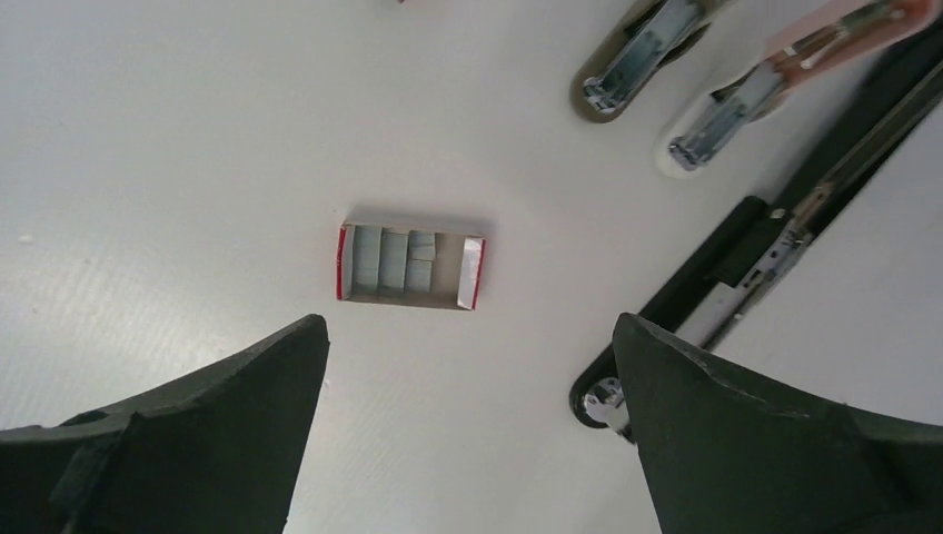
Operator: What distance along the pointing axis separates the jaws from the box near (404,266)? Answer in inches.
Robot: Around 2.6 inches.
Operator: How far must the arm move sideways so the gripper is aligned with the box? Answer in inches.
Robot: 1.3 inches to the left.
